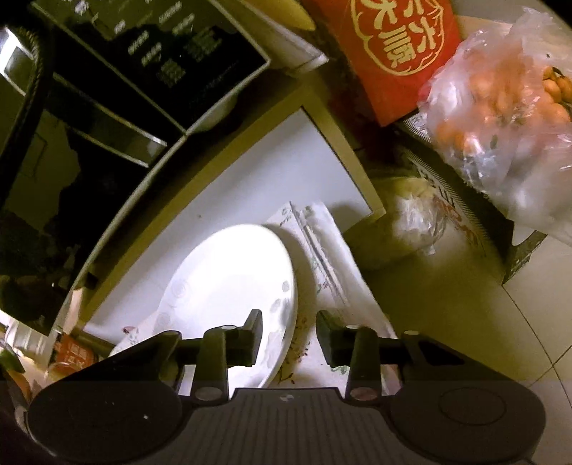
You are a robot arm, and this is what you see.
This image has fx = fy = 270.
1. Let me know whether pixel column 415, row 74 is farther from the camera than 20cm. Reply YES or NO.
YES
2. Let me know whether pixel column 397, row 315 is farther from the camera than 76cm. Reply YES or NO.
NO
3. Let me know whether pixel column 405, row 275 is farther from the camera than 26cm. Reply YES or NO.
YES
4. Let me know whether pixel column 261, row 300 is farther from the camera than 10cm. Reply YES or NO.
YES
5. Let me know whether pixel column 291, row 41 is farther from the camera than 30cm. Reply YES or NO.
NO
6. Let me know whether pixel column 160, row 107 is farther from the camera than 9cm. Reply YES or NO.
YES
